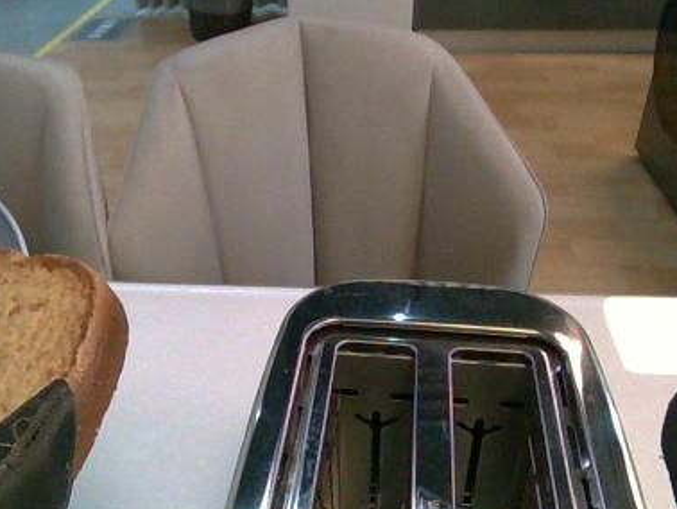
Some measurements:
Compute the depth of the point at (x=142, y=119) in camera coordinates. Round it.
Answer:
Around 81 centimetres.
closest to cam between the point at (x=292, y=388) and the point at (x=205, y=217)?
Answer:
The point at (x=292, y=388).
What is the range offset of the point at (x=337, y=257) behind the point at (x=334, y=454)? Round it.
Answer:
Around 56 centimetres.
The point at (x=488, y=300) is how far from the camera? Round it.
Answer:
Around 37 centimetres.
